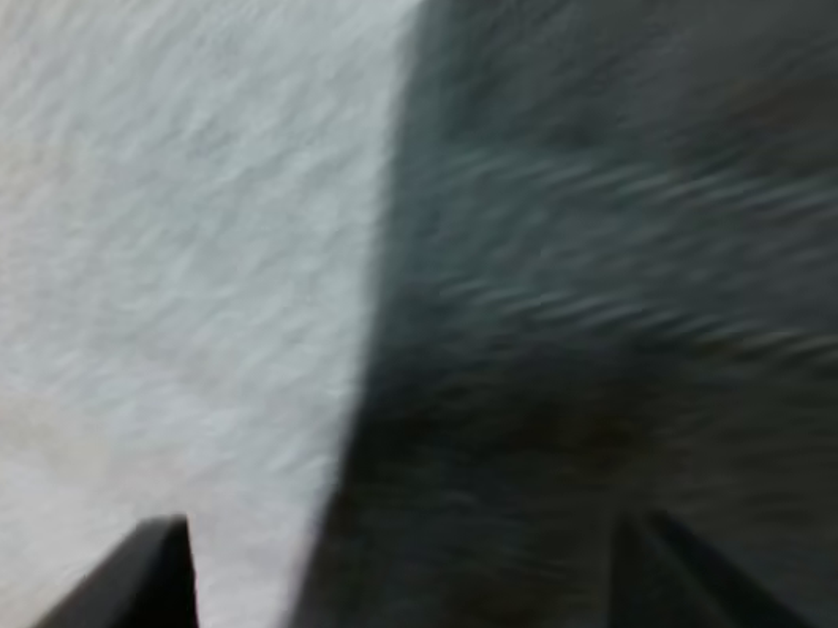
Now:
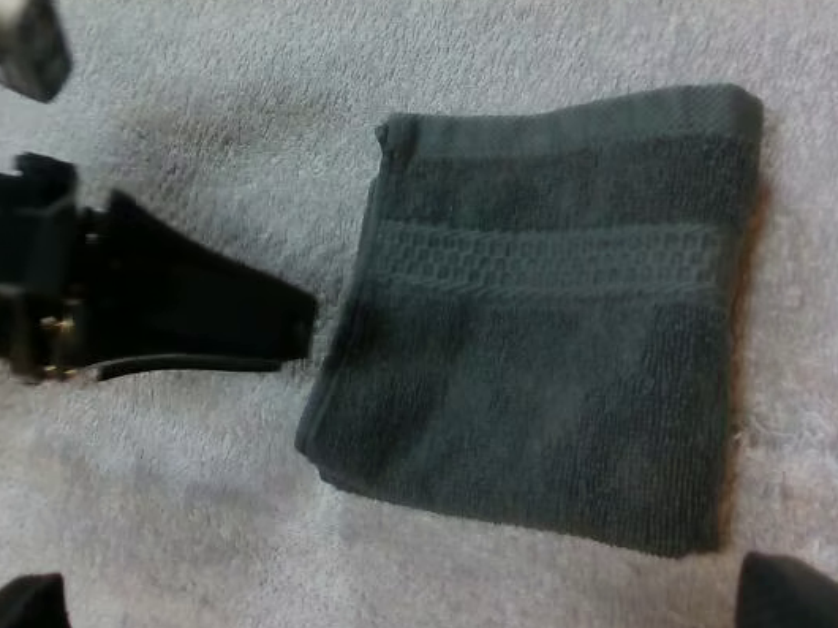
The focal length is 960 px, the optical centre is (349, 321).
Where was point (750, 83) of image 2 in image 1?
out of view
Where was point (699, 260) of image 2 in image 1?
out of view
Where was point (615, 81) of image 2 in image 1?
out of view
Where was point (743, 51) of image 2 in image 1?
out of view
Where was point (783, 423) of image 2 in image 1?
out of view
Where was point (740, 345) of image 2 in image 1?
out of view
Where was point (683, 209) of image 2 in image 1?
out of view
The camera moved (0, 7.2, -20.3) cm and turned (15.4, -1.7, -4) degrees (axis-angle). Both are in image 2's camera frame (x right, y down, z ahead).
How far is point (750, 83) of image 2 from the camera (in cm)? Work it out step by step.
Same point in image 1: out of view, so can't triangulate
Depth by eye ≈ 35.4 cm
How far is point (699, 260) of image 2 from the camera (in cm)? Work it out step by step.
Same point in image 1: out of view, so can't triangulate
Depth by eye ≈ 34.3 cm
